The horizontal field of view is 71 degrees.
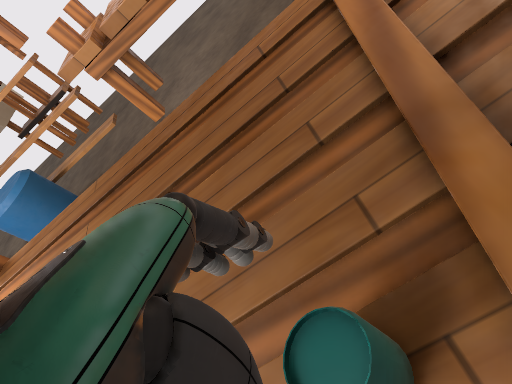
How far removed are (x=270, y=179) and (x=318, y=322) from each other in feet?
0.710

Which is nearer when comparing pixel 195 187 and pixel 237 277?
pixel 237 277

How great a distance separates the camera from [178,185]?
55.5cm

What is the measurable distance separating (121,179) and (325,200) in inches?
18.91

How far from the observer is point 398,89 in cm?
34.1

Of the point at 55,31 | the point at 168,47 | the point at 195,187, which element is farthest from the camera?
the point at 168,47

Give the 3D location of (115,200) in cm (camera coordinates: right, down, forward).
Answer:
(-25.8, 1.6, 65.8)

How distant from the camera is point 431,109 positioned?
30.5cm

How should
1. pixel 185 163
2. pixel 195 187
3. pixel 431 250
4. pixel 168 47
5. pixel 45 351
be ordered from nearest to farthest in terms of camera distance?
pixel 45 351 → pixel 431 250 → pixel 195 187 → pixel 185 163 → pixel 168 47

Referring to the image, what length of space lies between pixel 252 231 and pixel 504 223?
0.525 feet

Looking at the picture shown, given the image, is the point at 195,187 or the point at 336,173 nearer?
the point at 336,173

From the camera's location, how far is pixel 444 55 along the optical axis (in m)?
0.357

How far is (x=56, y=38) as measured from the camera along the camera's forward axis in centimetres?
173.6

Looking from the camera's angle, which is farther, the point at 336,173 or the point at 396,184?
the point at 336,173

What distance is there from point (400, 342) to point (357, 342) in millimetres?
57

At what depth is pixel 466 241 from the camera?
0.253 metres

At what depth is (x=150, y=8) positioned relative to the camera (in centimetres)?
172.3

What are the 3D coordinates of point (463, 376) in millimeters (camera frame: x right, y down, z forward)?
(120, 107, 208)

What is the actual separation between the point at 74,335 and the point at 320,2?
0.609 m

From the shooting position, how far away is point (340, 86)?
42.2cm

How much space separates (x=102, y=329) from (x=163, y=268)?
2.8 centimetres

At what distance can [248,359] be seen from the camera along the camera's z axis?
0.105 meters

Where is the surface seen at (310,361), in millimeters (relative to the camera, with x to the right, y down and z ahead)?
(32, 100, 211)
